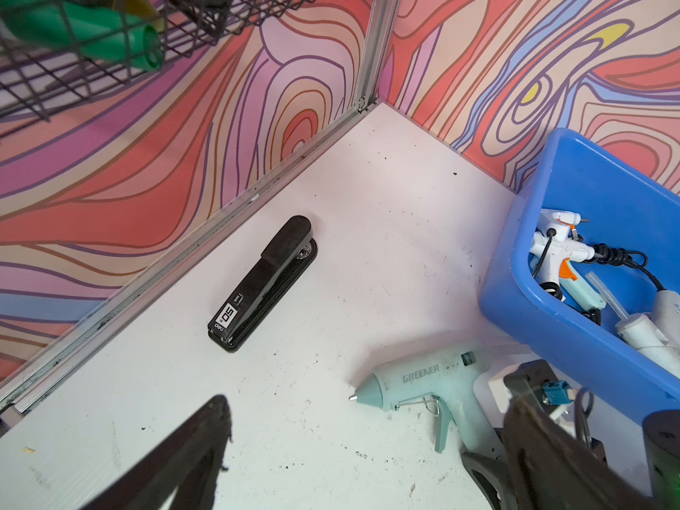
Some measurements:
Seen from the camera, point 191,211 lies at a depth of 393 millimeters.
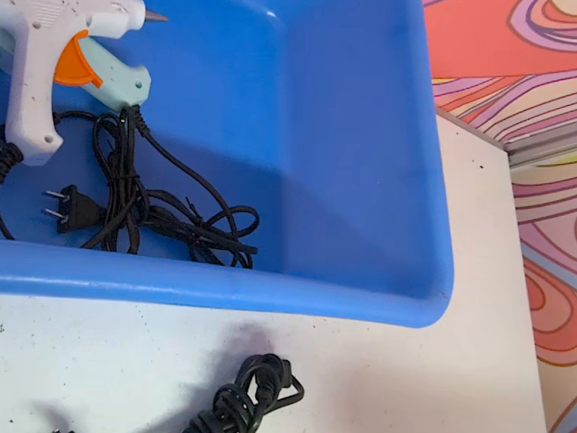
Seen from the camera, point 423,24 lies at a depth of 406 millimeters.
